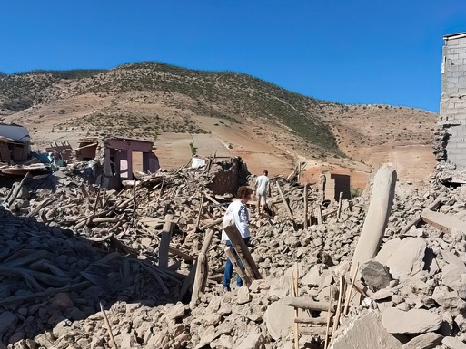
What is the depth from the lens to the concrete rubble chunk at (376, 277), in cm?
440.2
